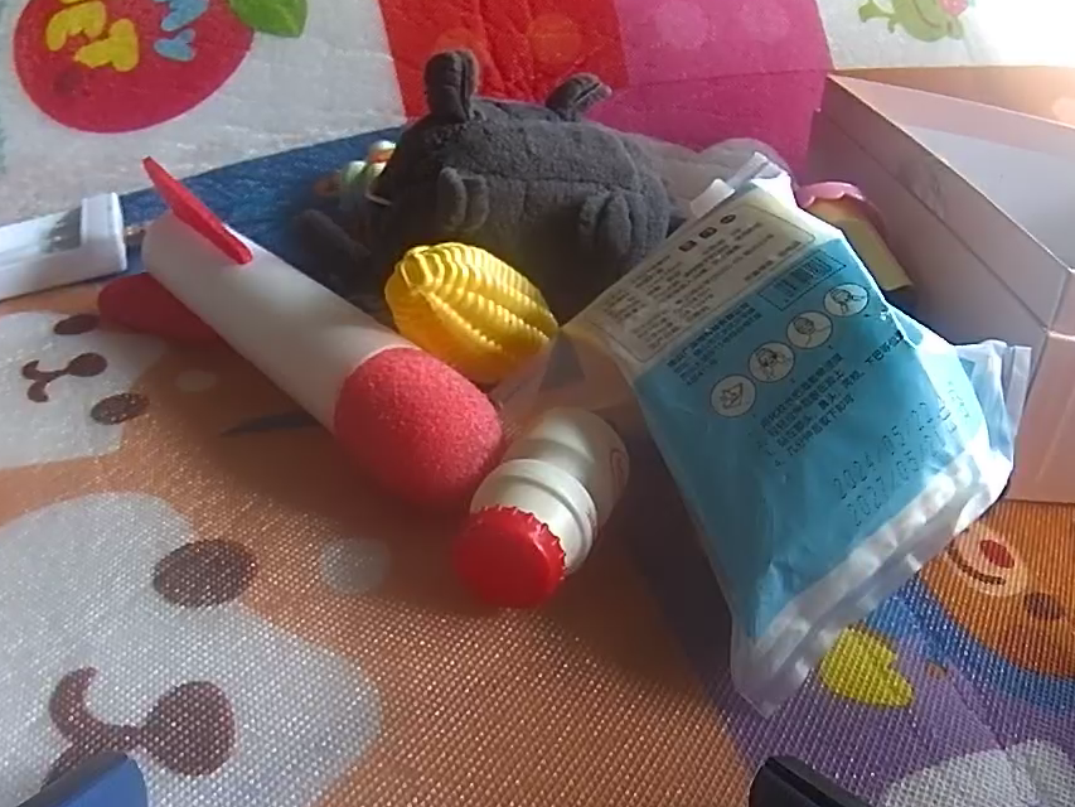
If a push sent the soft blue packet @ 823,434 sliding away from the yellow corn toy @ 459,303, which direction would it head from the camera's viewpoint, right or left?
Right.
If the picture were rotated 90 degrees clockwise, would the soft blue packet @ 823,434 appear above or below the yellow corn toy @ 459,303?
Below.
Scanning the photo from top to bottom, do you reach the soft blue packet @ 823,434 after the yellow corn toy @ 459,303?
Yes.
Which is nearer to bumping into the bottom border of the picture: the yellow corn toy @ 459,303 or the soft blue packet @ 823,434?
The soft blue packet.
